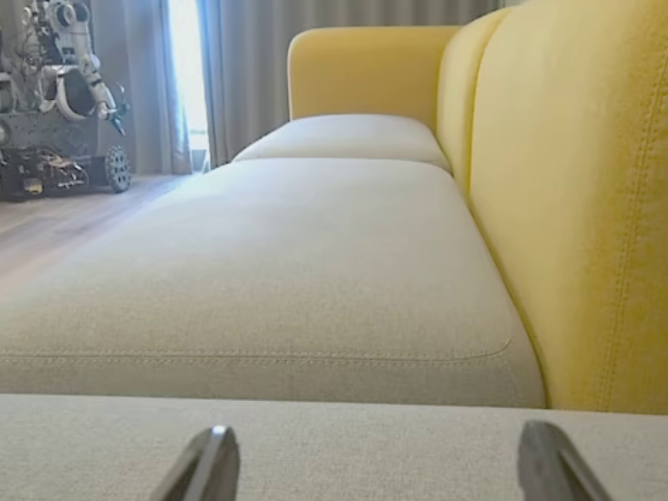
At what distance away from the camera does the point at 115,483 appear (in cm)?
31.8

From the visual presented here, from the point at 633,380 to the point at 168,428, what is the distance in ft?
1.173

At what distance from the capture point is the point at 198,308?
0.652 metres

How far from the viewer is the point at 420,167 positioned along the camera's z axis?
1534 mm

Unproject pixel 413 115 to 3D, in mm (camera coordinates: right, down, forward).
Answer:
(306, -506, 2809)

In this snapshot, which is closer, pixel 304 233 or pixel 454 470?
pixel 454 470

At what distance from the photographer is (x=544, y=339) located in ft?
2.116

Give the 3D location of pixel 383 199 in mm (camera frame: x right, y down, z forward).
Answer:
(78, -76, 1119)

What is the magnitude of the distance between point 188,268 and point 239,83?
10.295ft

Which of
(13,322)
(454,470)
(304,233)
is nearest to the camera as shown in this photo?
(454,470)

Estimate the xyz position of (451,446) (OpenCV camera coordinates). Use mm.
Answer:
(62, 102, 352)

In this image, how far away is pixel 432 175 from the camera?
4.715 feet

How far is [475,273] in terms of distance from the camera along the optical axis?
79.0 cm

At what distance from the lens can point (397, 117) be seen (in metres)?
2.603

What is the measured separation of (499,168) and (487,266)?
0.802 ft

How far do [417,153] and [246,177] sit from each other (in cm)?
60.5

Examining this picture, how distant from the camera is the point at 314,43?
2943 mm

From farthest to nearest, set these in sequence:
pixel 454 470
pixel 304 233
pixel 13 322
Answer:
pixel 304 233 → pixel 13 322 → pixel 454 470

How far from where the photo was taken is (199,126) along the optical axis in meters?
3.822

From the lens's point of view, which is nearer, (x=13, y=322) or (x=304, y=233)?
(x=13, y=322)

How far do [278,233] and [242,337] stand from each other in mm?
260

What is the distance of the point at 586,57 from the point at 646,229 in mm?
172
